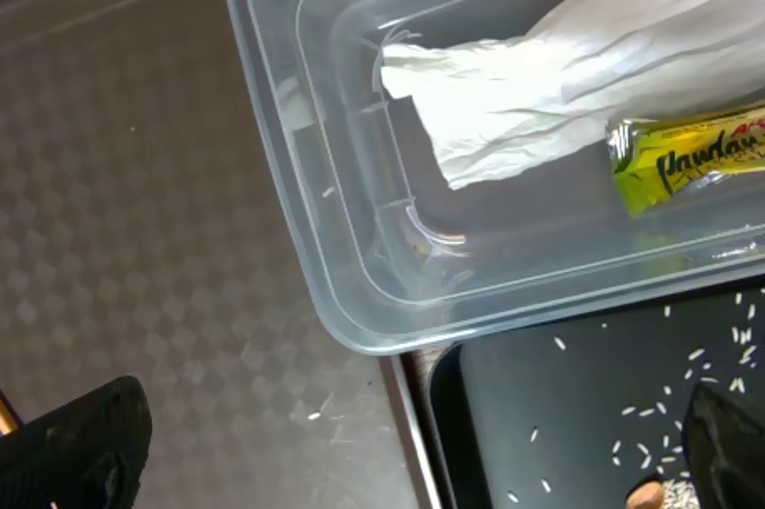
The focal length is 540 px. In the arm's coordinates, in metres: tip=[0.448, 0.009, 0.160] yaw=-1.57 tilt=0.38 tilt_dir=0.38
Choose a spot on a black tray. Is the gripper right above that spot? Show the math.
Black tray: at (511, 384)
Spot straight below the gripper: (442, 333)
Gap right in the picture: about 0.024 m
Gap up in the picture: about -0.051 m
Picture right, in the arm's axes = (cos(yaw), sin(yaw)) = (cos(-1.57), sin(-1.57)) = (0.001, -1.000)
Picture up, in the arm's axes = (-sin(yaw), cos(yaw)) = (1.000, 0.001)
Move = gap right * picture right + gap up * picture up = 0.024 * (0.001, -1.000) + (-0.051) * (1.000, 0.001) = (-0.051, -0.024) m
New position = tip + move = (0.448, 0.009) + (-0.051, -0.024) = (0.397, -0.015) m
Length of the move = sqrt((-0.051)^2 + (-0.024)^2) = 0.056 m
Lined up (within 0.02 m)? 0.056 >= 0.02, so no
